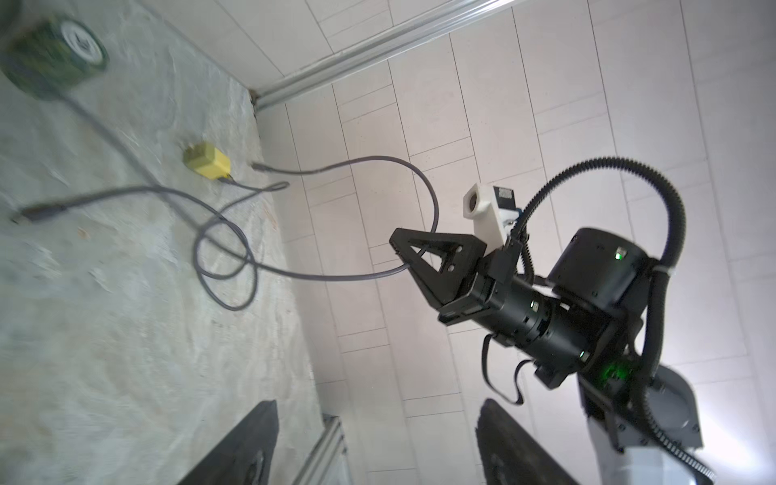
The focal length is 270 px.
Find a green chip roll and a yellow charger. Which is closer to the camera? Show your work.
Green chip roll: at (60, 53), depth ~ 21.1 cm
Yellow charger: at (206, 160), depth ~ 37.0 cm
Compare the depths: 21.1 < 37.0
Closer: green chip roll
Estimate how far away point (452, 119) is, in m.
0.558
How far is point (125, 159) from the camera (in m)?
0.298
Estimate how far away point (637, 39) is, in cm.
49.0
